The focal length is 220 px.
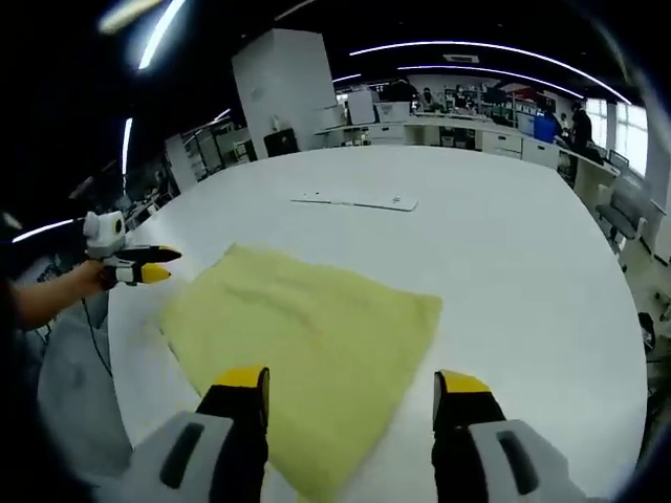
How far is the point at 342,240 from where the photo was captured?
333 mm

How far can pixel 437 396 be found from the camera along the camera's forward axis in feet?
0.286

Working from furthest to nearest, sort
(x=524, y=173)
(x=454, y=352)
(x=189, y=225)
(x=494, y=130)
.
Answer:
(x=494, y=130) > (x=189, y=225) > (x=524, y=173) > (x=454, y=352)

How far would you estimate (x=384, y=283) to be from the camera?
249 millimetres

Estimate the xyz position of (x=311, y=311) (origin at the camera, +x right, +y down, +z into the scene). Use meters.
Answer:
(-0.038, 0.046, 0.232)

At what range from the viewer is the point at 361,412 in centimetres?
14.5

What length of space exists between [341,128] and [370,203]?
87.93 inches

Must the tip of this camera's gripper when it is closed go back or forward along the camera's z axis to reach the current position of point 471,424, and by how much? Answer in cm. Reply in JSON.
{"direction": "back", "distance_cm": 7.1}

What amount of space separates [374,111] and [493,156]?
5.907 ft

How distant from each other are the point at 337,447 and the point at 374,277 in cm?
18.7

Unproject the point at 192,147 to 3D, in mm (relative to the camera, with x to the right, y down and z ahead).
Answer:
(-4071, -3195, 4112)

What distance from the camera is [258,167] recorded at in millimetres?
1084

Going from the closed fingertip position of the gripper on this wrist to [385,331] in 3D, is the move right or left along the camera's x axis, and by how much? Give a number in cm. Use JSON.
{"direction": "right", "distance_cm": 2.4}

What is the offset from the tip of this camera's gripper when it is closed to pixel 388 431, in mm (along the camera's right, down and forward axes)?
(20, 66, 3)

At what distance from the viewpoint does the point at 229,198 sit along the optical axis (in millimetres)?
697

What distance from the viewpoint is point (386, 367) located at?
0.558 ft

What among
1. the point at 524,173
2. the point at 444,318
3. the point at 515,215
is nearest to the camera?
the point at 444,318

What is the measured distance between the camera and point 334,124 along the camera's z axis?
214.1cm

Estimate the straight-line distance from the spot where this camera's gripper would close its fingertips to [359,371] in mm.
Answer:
55

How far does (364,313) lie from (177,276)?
1.303 feet

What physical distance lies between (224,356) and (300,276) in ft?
0.456

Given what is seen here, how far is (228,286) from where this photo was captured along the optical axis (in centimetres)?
29.4

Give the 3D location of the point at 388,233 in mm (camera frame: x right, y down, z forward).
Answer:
(62, -53, 328)

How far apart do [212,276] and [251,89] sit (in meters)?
3.257

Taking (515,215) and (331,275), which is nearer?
(331,275)

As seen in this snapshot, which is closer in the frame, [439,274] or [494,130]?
[439,274]

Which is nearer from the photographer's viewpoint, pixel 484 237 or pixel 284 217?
pixel 484 237
